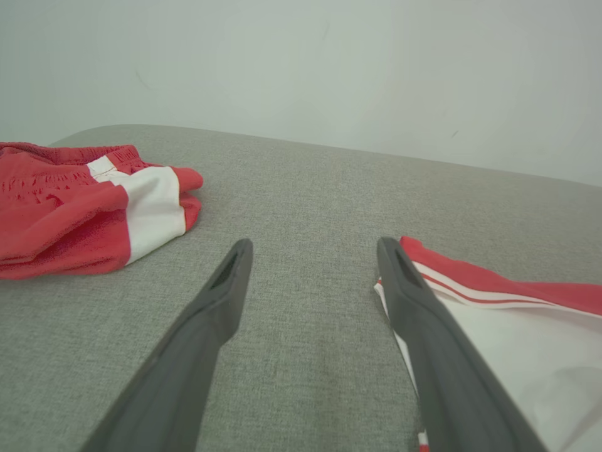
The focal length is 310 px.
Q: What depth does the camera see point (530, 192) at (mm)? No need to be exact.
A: Approximately 350 mm
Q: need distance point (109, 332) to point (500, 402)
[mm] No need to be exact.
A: Approximately 182 mm
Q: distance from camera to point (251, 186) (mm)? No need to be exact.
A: Approximately 286 mm
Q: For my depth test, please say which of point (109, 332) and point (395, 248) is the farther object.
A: Point (109, 332)
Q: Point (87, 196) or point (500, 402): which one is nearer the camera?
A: Point (500, 402)
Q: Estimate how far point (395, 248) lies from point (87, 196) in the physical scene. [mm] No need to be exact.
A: Approximately 187 mm
